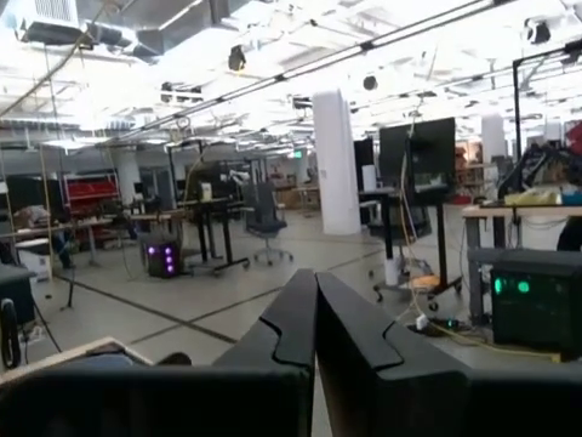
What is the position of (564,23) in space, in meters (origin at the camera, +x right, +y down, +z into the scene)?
(3.241, -2.307, 4.741)

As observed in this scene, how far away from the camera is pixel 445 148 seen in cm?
308.0

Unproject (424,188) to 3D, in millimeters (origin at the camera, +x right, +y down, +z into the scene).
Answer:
(1063, -236, 3161)

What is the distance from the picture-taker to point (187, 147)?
19.297ft

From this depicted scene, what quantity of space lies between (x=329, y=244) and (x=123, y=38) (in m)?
3.835

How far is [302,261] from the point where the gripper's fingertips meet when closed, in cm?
514.9

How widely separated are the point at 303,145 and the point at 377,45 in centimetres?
206.3

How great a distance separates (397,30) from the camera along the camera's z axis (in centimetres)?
478.9

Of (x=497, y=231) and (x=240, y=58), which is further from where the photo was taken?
(x=240, y=58)

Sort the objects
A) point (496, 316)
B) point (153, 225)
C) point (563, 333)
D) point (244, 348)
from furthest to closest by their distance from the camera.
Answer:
point (153, 225) > point (496, 316) > point (563, 333) > point (244, 348)

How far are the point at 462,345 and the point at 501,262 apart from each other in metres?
0.594

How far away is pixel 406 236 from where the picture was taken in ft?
11.096

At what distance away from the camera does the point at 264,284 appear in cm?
437.6

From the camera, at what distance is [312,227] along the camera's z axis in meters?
7.109

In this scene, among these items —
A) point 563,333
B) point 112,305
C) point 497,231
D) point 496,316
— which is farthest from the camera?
point 112,305

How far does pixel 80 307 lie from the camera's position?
4199mm

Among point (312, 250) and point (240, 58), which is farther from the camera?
point (312, 250)

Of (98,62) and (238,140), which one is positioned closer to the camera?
(98,62)

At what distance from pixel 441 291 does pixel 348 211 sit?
3.175 m

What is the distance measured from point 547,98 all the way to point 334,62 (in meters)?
2.561

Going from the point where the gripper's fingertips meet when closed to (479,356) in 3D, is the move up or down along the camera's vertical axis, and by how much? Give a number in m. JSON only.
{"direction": "down", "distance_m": 0.831}

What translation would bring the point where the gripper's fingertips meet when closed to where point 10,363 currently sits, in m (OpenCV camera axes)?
(-1.084, 0.537, 1.355)

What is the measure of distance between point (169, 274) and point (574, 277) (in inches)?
170.18

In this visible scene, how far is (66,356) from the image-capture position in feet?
2.735

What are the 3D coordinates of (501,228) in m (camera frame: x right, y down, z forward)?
(1.601, 0.079, 3.037)

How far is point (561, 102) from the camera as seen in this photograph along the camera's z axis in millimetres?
4550

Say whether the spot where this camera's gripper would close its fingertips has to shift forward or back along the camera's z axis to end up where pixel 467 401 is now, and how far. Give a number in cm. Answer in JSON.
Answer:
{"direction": "back", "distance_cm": 7.3}
